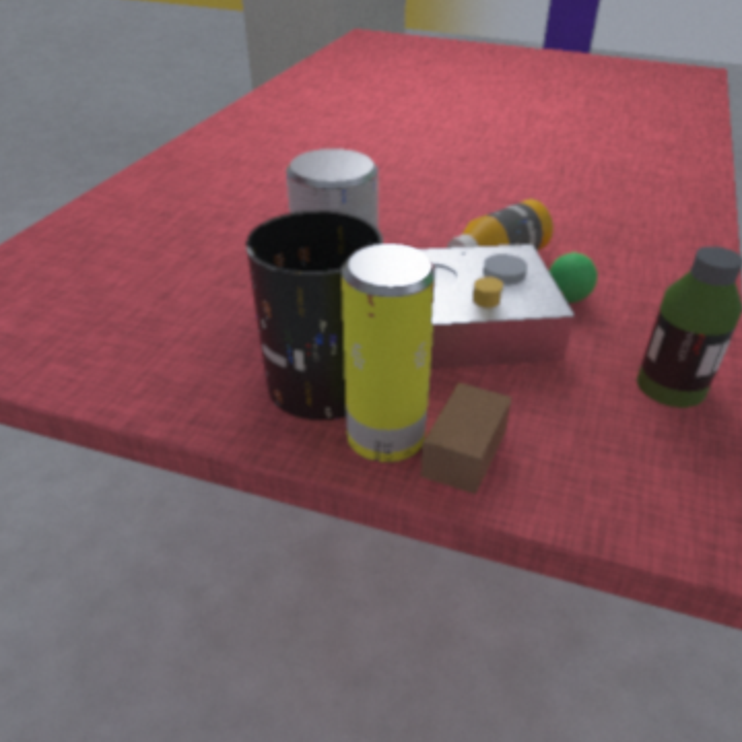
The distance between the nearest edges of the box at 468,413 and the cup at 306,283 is 0.060 m.
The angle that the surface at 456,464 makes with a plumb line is 1 deg.
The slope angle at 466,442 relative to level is 1 deg.
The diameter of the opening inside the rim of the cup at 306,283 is 0.084 m.
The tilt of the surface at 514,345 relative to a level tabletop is 90 deg.
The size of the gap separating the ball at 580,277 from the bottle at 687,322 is 0.088 m.
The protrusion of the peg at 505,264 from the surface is 0.009 m.
